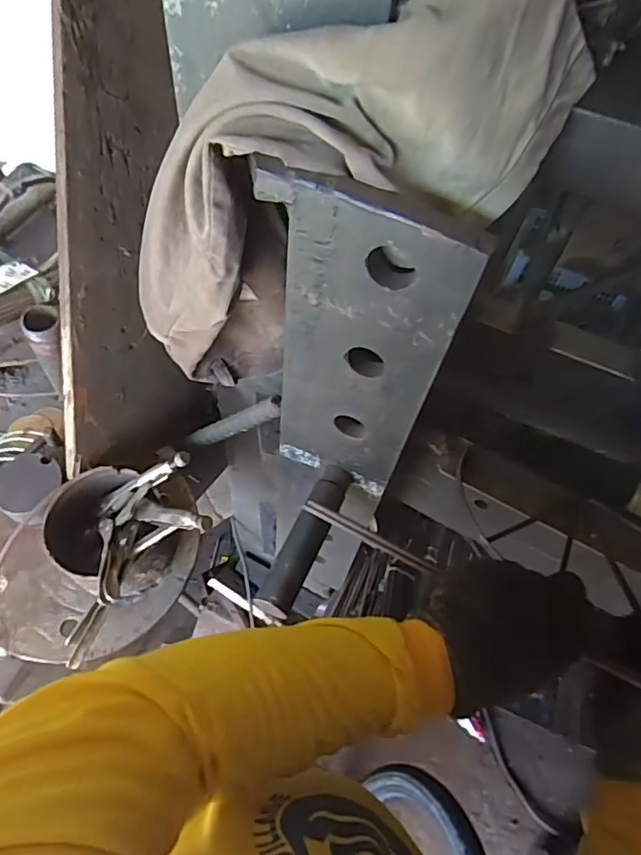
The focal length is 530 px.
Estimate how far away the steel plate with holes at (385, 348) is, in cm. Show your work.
Edges: (370, 187), (372, 496)
True size: about 25.5 cm
Size in the image = sqrt((372 - 370)^2 + (496 - 187)^2) = 309 px
Depth = focal length * true size / size in the image = 530 * 25.5 / 309 = 43.7 cm
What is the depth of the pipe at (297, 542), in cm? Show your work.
Edges: (340, 466), (269, 613)
True size: about 15.9 cm
Size in the image = sqrt((340 - 269)^2 + (613 - 466)^2) = 163 px
Depth = focal length * true size / size in the image = 530 * 15.9 / 163 = 51.7 cm
